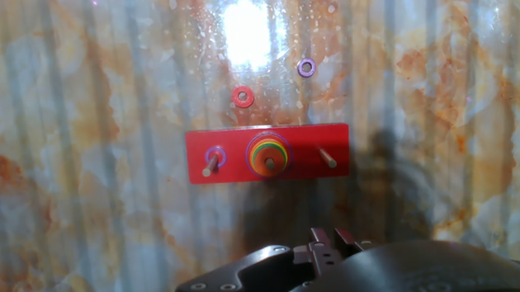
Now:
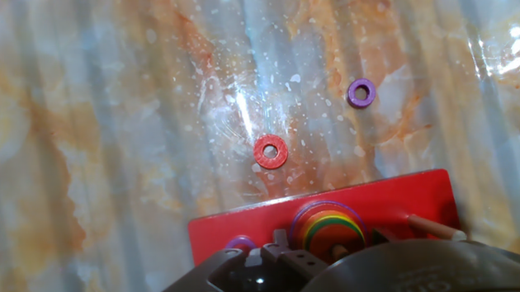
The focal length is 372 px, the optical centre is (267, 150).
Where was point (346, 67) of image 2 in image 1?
[301, 47]
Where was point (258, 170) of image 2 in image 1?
[233, 107]
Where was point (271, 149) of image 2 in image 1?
[243, 95]
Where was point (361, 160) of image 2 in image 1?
[299, 110]
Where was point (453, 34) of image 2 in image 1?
[375, 35]
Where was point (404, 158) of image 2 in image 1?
[326, 113]
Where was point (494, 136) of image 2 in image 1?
[385, 108]
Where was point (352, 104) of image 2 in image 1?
[299, 73]
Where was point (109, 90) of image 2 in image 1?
[141, 37]
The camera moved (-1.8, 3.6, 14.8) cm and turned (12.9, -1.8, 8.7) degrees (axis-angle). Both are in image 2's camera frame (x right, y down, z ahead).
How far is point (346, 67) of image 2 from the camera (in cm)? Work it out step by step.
In image 1: (301, 47)
Lens distortion: small
With the camera's turn undone = (301, 47) rotated by (-12.9, 1.8, -8.7) degrees = (302, 128)
Shift in y = 128 − 67 = 61 px
Pixels from centre = 128 − 150 = -22 px
Depth = (focal length × move down − pixels from centre × move ahead) ÷ shift = (372 × 3.6 − (-22) × 14.8) ÷ 61 = (1339.2 − (-325.6)) ÷ 61 = 1664.8 ÷ 61 = 27.3 cm
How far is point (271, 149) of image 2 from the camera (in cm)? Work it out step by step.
In image 1: (243, 95)
Lens distortion: small
With the camera's turn undone = (243, 95) rotated by (-12.9, 1.8, -8.7) degrees = (253, 182)
Shift in y = 182 − 149 = 33 px
Pixels from centre = 182 − 150 = 32 px
Depth = (focal length × move down − pixels from centre × move ahead) ÷ shift = (372 × 3.6 − 32 × 14.8) ÷ 33 = (1339.2 − 473.6) ÷ 33 = 865.6 ÷ 33 = 26.2 cm
